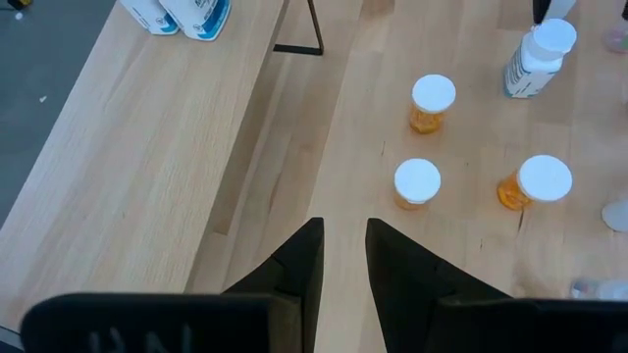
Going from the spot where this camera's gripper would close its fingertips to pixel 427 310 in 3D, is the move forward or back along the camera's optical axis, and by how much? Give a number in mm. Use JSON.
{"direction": "back", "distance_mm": 50}

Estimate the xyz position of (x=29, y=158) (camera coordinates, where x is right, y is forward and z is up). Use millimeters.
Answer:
(-1398, 1533, 106)

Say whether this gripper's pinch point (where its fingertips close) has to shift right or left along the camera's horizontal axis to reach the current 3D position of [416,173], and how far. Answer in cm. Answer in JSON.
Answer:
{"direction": "right", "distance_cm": 9.1}

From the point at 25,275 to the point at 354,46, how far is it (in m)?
0.449

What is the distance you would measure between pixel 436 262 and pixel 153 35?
35.6cm

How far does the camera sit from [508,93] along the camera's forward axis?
1.284 ft

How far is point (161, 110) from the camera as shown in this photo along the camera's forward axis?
292 mm

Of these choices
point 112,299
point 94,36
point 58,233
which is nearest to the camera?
point 112,299

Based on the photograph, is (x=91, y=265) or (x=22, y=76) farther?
(x=22, y=76)

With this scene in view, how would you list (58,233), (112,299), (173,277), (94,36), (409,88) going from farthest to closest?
1. (94,36)
2. (409,88)
3. (58,233)
4. (173,277)
5. (112,299)

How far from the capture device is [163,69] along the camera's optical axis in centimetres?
30.6

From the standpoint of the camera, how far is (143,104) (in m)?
0.297

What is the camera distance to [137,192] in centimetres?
27.0

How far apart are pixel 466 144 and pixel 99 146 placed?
396 millimetres

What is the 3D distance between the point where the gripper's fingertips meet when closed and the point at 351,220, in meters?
0.278

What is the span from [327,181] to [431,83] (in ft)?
0.543

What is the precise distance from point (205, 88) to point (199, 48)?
48mm

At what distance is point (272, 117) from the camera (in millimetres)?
445

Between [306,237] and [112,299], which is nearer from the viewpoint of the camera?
[112,299]

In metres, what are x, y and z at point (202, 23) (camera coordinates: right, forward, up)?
(-0.106, 0.293, 0.146)

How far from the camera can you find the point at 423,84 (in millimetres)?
348

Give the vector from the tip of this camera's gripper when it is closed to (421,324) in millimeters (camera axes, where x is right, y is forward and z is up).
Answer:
(11, -47, -9)

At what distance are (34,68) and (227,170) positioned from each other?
7.020 ft

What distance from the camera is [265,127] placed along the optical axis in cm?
44.2

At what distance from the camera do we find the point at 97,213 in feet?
0.888

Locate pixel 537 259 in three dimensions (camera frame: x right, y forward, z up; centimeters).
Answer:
(23.7, 33.8, -8.5)

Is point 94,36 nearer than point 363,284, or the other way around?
point 363,284
